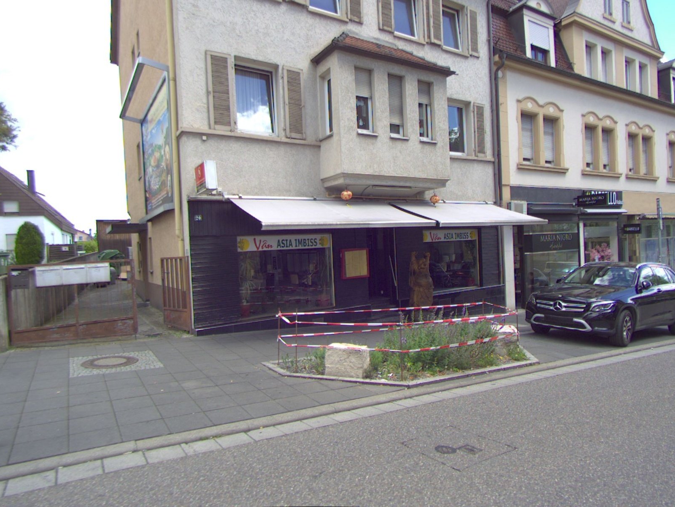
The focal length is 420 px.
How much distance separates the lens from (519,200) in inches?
542

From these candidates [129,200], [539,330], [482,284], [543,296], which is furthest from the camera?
[129,200]

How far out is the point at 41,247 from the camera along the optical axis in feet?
106

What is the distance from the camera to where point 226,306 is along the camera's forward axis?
28.3 feet

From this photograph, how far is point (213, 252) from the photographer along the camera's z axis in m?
8.45

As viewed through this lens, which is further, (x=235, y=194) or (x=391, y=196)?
(x=391, y=196)

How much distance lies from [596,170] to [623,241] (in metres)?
4.07

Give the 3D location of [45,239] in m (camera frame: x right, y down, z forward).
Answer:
(-24.66, -1.13, 33.84)

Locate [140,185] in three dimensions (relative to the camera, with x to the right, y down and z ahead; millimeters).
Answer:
(-6168, -2034, 12703)

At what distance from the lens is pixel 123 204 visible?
1631 centimetres

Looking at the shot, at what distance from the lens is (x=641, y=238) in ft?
69.7

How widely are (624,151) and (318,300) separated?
16936 millimetres

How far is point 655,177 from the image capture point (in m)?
20.5

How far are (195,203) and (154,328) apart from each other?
110 inches

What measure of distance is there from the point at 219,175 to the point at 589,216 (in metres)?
15.4

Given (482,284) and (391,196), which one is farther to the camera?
(482,284)

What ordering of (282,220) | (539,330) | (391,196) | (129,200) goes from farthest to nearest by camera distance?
1. (129,200)
2. (391,196)
3. (539,330)
4. (282,220)

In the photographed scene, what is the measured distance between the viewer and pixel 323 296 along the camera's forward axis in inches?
402

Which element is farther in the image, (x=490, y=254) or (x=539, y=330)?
(x=490, y=254)

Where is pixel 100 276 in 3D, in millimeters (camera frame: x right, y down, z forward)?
(-4383, 406, 7447)

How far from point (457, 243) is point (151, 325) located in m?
10.1

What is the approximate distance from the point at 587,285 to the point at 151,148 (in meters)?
10.6

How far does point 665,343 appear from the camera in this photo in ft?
29.0
